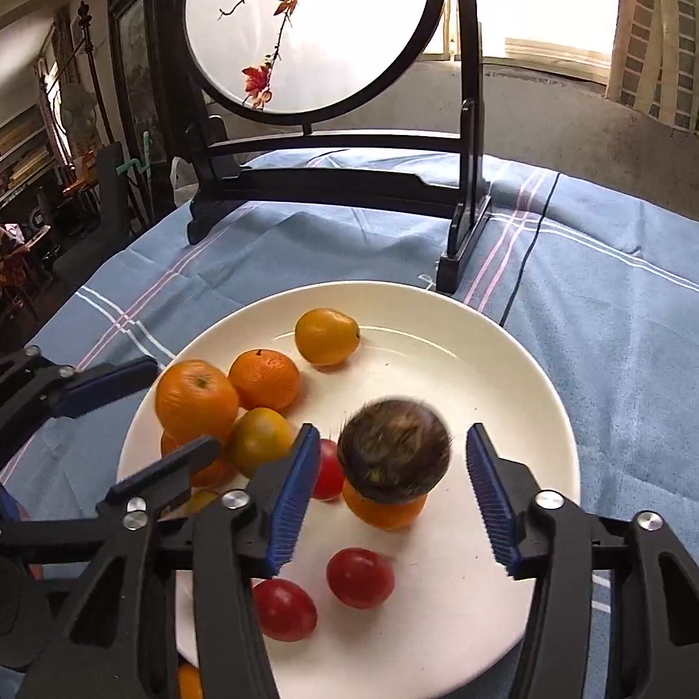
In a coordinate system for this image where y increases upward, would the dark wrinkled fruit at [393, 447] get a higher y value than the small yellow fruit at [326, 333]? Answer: no
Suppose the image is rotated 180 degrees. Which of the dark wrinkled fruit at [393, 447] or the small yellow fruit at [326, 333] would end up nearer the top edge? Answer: the dark wrinkled fruit
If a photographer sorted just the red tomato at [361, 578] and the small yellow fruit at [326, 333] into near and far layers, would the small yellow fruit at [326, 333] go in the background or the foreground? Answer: the background
